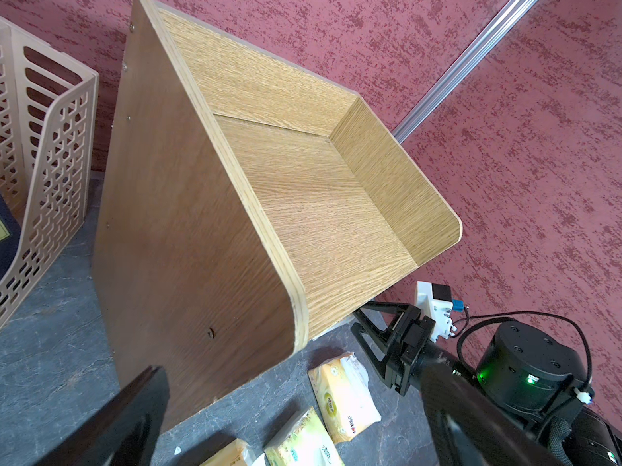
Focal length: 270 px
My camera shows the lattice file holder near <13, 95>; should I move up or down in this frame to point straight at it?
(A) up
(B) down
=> A
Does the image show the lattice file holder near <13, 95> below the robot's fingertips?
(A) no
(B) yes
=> A
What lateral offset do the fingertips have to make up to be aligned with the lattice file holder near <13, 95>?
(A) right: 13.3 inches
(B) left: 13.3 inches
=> B
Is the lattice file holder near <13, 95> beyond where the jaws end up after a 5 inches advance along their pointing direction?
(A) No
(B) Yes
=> B
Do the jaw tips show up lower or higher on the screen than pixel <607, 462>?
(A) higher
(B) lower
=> A
